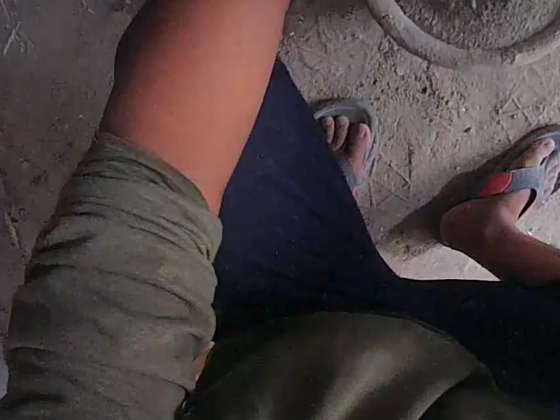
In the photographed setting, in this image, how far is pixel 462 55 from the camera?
0.354m

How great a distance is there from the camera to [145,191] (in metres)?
0.191

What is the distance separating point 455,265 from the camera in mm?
688

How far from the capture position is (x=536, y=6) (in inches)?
11.74

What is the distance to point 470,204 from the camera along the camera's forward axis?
559 millimetres

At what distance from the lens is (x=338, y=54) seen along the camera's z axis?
532mm

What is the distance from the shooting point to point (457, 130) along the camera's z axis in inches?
22.10

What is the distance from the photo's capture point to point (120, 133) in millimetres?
209

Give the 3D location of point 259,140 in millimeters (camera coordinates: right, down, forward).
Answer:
(-17, -53, 314)

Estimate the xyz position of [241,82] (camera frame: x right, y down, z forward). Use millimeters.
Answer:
(-24, -70, 222)

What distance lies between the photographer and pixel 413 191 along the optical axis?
0.627 m

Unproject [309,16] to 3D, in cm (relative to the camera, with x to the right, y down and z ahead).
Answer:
(3.1, -25.7, 50.3)
